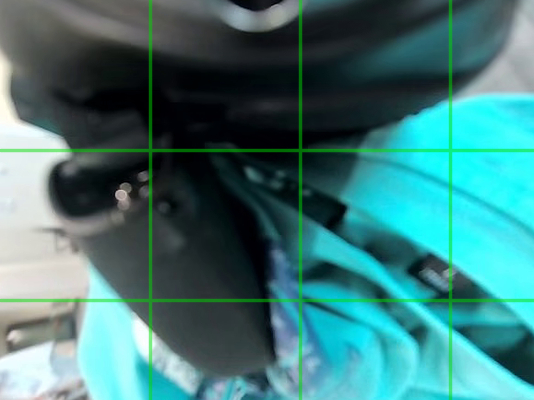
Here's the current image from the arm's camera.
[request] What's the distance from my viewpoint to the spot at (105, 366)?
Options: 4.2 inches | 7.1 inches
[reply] 4.2 inches
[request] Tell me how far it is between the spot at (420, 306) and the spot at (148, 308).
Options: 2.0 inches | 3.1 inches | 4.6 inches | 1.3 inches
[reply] 3.1 inches
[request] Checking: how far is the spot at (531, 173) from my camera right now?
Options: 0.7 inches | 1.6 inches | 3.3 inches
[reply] 3.3 inches
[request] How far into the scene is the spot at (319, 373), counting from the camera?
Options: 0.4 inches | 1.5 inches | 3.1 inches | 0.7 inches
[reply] 3.1 inches
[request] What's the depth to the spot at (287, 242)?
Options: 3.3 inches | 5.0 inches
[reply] 3.3 inches
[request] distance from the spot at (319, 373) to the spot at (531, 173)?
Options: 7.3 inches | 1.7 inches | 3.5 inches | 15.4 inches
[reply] 3.5 inches
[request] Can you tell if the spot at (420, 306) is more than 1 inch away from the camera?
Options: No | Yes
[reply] Yes
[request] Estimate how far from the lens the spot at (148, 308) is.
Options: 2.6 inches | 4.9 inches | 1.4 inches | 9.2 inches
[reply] 2.6 inches
